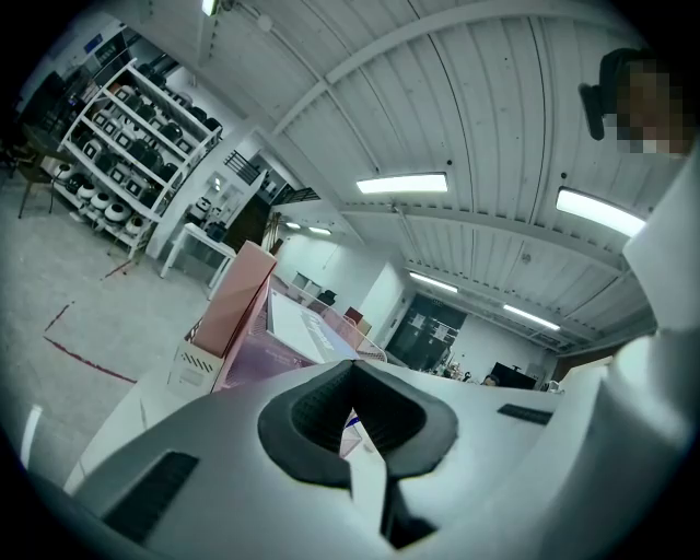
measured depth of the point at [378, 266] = 386 centimetres
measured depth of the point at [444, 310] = 422 centimetres
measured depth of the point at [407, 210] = 244 centimetres
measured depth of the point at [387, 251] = 393 centimetres
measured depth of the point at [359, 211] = 311 centimetres
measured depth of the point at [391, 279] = 408 centimetres
